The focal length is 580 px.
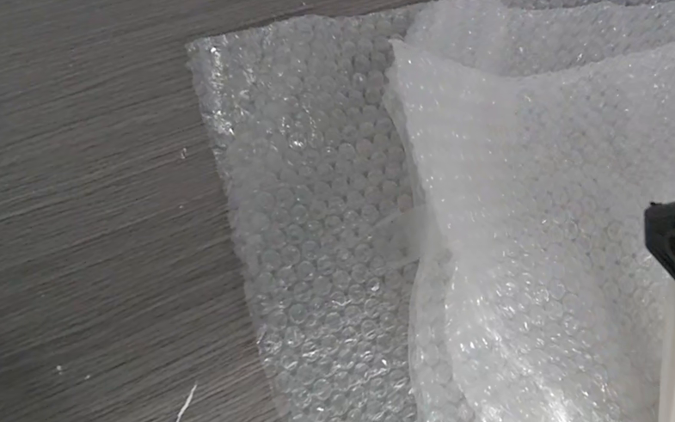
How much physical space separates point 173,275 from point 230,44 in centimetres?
12.9

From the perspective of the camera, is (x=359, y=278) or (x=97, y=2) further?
(x=97, y=2)

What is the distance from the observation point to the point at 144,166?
334 millimetres

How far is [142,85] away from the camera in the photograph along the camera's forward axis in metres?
0.352

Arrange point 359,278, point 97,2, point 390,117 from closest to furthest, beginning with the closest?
1. point 359,278
2. point 390,117
3. point 97,2

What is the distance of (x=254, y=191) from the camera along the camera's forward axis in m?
0.326

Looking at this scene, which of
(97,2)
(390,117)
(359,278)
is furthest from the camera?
(97,2)

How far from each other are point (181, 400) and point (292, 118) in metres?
0.150

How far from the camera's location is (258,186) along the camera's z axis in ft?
1.073

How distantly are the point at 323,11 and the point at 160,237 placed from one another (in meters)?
0.159

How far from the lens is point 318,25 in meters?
0.365

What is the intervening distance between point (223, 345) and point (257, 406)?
0.106 ft

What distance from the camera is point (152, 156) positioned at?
336 millimetres

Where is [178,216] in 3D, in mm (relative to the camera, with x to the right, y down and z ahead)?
(-76, 4, 323)

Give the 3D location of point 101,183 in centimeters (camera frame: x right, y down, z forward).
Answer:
(-11.3, -1.1, 33.0)

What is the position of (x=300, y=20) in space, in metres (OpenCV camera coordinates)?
(-0.017, -0.104, 0.366)

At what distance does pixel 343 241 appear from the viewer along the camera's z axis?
1.029ft

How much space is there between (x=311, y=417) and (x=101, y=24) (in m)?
0.233

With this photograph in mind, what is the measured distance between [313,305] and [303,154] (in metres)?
0.080

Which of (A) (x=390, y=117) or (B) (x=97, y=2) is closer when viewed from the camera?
(A) (x=390, y=117)

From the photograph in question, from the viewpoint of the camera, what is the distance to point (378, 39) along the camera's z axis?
1.190 feet

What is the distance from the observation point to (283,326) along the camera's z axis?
29.9 centimetres
